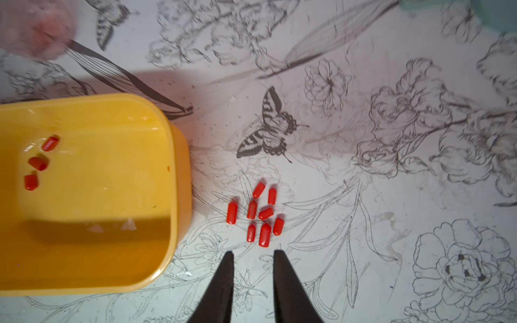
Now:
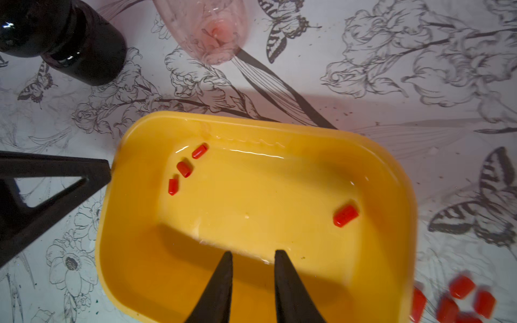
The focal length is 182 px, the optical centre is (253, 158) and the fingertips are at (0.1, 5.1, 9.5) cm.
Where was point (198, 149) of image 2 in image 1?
[47, 141]
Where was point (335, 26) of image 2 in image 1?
[150, 11]
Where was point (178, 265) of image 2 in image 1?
[52, 250]
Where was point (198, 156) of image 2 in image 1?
[49, 148]
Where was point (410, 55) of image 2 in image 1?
[207, 27]
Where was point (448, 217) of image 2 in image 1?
[247, 144]
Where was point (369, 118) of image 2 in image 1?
[187, 84]
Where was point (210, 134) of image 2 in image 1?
[55, 126]
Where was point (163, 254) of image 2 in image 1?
[33, 246]
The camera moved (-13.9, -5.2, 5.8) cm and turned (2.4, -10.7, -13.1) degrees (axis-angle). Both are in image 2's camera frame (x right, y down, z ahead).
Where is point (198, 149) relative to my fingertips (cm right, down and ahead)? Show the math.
Same point in image 1: (47, 141)
Lens distortion: small
With the camera's turn undone = (47, 141) rotated by (-2.4, 10.7, 13.1) degrees = (119, 116)
Shift in x = 119 - 198 = -79 px
Pixels from centre = 119 - 253 = -134 px
Depth = (focal length × move right - pixels from centre × move ahead) / shift = (182 × (-13.9) - (-134) × 5.8) / (-79) = (-2529.8 - (-777.2)) / (-79) = -1752.6 / (-79) = 22.2 cm
Right of the camera = (x - centre x) × depth / focal length = (198 - 253) × 22.2 / 182 = -6.7 cm
Down from the camera = (y - centre y) × depth / focal length = (149 - 158) × 22.2 / 182 = -1.1 cm
From the fingertips = (right, down, depth) - fingertips = (-6.7, -1.1, 22.2) - (0.1, 5.1, 9.5) = (-6.8, -6.2, 12.7) cm
Would closing now pinch that exact spot? no
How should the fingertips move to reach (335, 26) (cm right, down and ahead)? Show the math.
Same point in image 1: (150, 11)
Lens distortion: small
With the camera's turn undone = (150, 11) rotated by (-2.4, 10.7, 13.1) degrees = (224, 18)
Shift in x = 224 - 335 = -111 px
Pixels from centre = 224 - 253 = -29 px
Depth = (focal length × move right - pixels from centre × move ahead) / shift = (182 × (-13.9) - (-29) × 5.8) / (-111) = (-2529.8 - (-168.2)) / (-111) = -2361.6 / (-111) = 21.3 cm
Right of the camera ≈ 9.5 cm
Down from the camera ≈ -14.4 cm
From the fingertips = (right, down, depth) - fingertips = (9.5, -14.4, 21.3) - (0.1, 5.1, 9.5) = (9.4, -19.5, 11.8) cm
Would closing now pinch that exact spot? no
